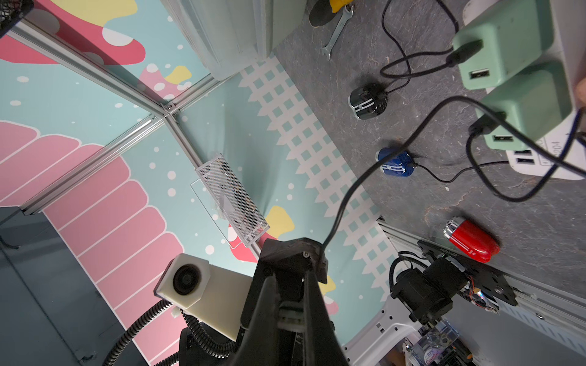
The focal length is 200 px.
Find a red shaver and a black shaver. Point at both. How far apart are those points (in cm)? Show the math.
Red shaver: pixel (469, 241), depth ≈ 33.2 cm
Black shaver: pixel (367, 101), depth ≈ 34.7 cm
Gap in the image plane ≈ 26.8 cm
Depth gap = 34.7 − 33.2 = 1.5 cm
Total distance = √(gap in the image plane² + depth gap²) = √(26.8² + 1.5²) = 26.8 cm
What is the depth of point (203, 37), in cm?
30.4
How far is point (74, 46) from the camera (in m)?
0.399
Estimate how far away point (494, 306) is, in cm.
41.3
